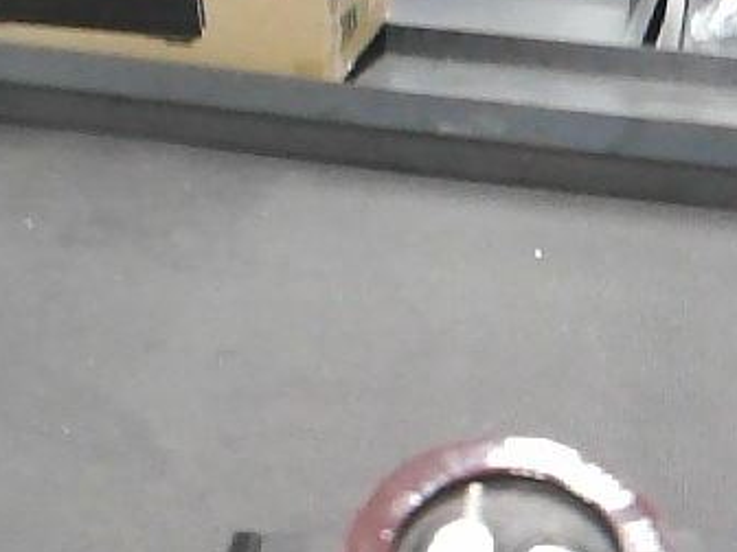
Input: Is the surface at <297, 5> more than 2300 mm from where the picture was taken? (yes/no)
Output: No
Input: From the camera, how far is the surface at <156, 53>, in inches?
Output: 39.7 in
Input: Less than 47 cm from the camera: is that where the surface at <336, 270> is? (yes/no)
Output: No
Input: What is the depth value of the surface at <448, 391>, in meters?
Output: 0.707 m
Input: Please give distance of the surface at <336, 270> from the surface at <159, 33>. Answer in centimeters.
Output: 29.8 cm
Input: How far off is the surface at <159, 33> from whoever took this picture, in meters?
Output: 0.990 m
